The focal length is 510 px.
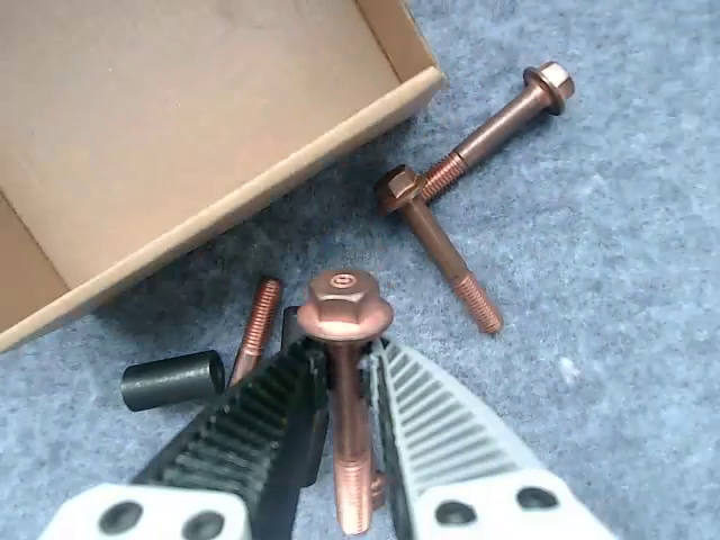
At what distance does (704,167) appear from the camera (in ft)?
0.645

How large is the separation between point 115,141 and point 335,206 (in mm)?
85

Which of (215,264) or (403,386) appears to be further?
(215,264)

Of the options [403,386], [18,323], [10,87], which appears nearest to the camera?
[403,386]

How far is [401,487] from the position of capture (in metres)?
0.083

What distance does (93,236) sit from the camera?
195 mm

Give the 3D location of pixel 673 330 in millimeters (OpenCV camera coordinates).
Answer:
(127, 25, 207)

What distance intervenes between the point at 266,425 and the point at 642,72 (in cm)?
18.8

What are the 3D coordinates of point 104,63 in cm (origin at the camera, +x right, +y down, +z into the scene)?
(-9.3, -7.5, 18.6)

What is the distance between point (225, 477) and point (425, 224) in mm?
125

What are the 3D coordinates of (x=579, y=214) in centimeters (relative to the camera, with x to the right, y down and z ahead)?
(8.6, -2.2, 19.8)

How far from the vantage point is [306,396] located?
0.108 metres

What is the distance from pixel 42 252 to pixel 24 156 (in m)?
0.036

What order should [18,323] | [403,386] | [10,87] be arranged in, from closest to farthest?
1. [403,386]
2. [18,323]
3. [10,87]

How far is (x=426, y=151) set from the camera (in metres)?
0.194

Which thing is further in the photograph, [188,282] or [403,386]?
[188,282]

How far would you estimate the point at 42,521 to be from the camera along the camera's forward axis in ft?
0.699

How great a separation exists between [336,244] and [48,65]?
12.4 centimetres

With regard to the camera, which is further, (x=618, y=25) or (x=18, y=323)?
(x=618, y=25)

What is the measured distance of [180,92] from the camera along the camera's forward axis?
7.38 inches

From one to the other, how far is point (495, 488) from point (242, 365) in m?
0.140

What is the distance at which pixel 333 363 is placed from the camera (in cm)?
12.0

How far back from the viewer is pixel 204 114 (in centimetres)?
18.9
